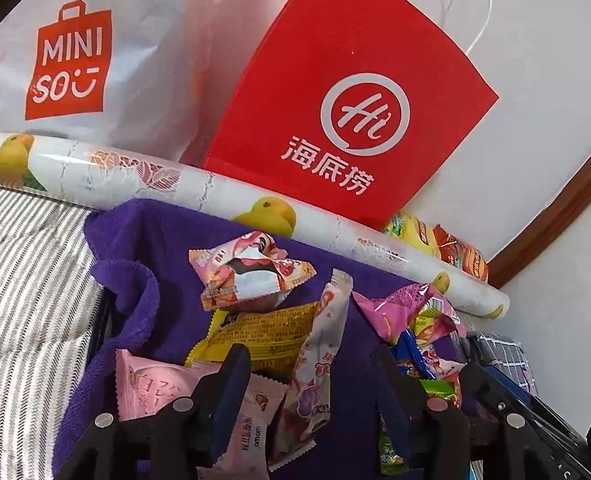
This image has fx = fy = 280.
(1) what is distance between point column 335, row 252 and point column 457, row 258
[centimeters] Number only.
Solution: 33.0
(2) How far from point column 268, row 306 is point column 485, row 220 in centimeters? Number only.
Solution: 54.6
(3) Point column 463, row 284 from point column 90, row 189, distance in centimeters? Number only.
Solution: 46.3
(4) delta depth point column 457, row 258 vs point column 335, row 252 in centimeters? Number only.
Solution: 19.8
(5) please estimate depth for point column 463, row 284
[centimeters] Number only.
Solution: 36.0
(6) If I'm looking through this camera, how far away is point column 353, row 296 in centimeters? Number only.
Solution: 27.3
